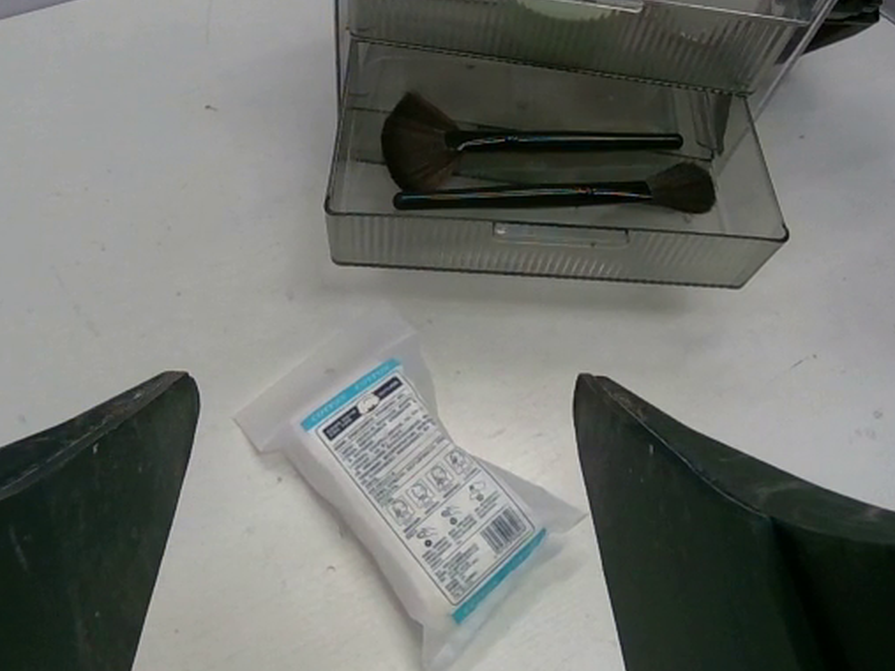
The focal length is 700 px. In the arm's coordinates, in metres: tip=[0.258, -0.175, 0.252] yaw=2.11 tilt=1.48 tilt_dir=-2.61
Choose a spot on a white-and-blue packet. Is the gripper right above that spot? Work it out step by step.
White-and-blue packet: pixel (417, 497)
Where the gripper would land: (361, 609)
Gap right in the image ≈ 0.025 m
Gap up in the image ≈ 0.043 m
Image right, in the arm's axes = (cos(yaw), sin(yaw)) = (cos(2.11), sin(2.11)) = (-0.513, 0.858)
Image up, in the arm's axes = (-sin(yaw), cos(yaw)) = (-0.858, -0.513)
Move = gap right × image right + gap up × image up = 0.025 × (-0.513, 0.858) + 0.043 × (-0.858, -0.513) = (-0.050, -0.001) m
Goal = tip + move = (0.258, -0.175) + (-0.050, -0.001) = (0.208, -0.176) m
Distance to move = √((-0.050)² + (-0.001)²) = 0.050 m
Lined up (within 0.02 m)? 0.050 ≥ 0.02, so no
